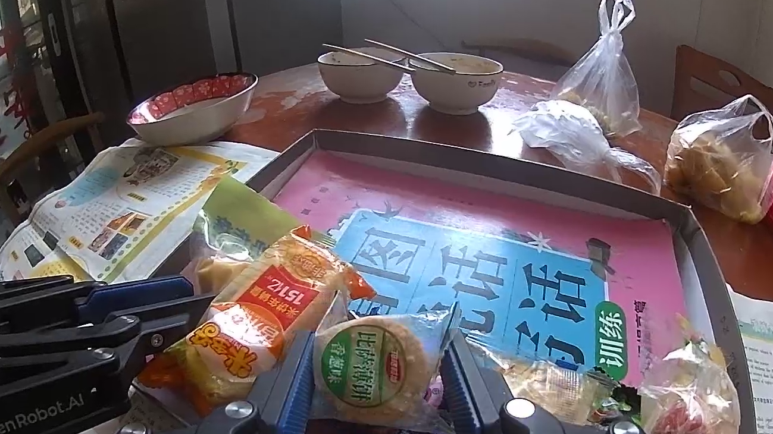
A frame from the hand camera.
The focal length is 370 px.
Taking the camera as the origin, where is the green label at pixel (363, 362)? Express it as x, y, z in cm along x right, y down, z forward. Answer: (-0.5, 3.5, 10.5)
